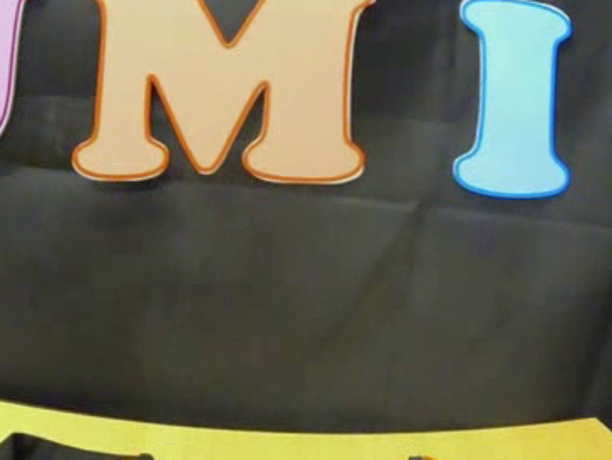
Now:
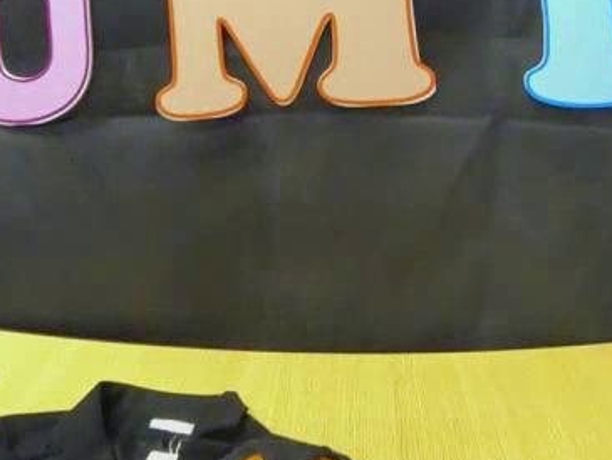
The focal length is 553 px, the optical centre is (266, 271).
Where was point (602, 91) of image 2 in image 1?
[530, 182]
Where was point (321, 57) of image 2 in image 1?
[250, 127]
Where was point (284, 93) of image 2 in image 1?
[207, 161]
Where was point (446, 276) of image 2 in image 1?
[354, 357]
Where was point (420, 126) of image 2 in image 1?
[343, 207]
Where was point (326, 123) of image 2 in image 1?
[246, 196]
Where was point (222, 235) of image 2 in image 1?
[125, 303]
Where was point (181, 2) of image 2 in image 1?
[114, 52]
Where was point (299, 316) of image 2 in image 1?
[199, 391]
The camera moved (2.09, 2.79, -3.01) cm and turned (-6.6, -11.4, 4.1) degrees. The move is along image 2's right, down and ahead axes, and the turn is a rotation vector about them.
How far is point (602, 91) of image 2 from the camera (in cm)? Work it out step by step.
In image 1: (530, 182)
Lens distortion: too large to triangulate
Depth ≈ 59.4 cm
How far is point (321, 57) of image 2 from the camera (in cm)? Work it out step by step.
In image 1: (250, 127)
Lens distortion: too large to triangulate
Depth ≈ 64.6 cm
